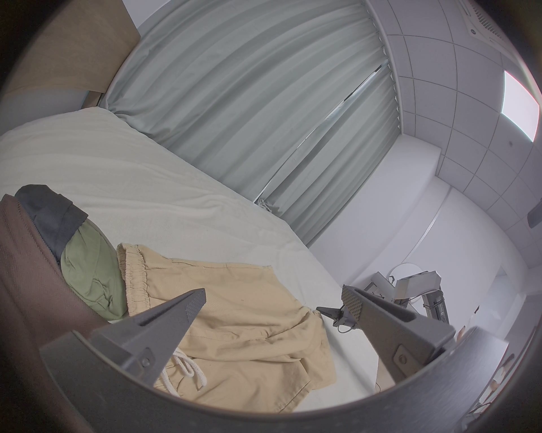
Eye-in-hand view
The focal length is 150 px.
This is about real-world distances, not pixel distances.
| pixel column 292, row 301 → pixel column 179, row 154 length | 108 centimeters |
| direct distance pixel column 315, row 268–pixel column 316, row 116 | 129 centimeters |
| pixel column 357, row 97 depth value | 114 centimeters |
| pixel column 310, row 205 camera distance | 183 centimeters |
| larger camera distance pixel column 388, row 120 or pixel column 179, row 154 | pixel column 388, row 120 |
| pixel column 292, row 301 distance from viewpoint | 45 centimeters |
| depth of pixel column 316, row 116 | 112 centimeters |
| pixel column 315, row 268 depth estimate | 101 centimeters |
